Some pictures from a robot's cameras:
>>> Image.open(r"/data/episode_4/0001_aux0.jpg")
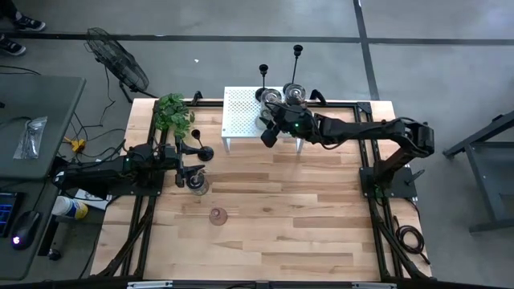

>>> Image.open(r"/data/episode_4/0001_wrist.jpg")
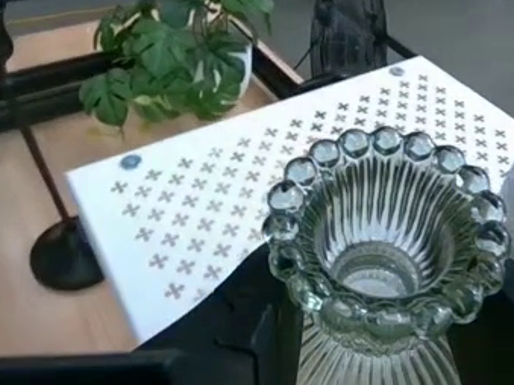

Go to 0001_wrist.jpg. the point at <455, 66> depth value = 2.092 metres
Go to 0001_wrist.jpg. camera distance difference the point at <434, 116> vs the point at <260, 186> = 0.036 metres
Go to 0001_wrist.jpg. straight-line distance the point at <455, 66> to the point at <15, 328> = 2.136 metres
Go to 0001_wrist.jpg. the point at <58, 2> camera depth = 2.468 metres
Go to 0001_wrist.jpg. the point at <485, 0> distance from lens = 2.526 metres
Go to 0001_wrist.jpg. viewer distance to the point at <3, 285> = 0.387 metres
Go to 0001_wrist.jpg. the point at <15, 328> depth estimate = 0.362 metres
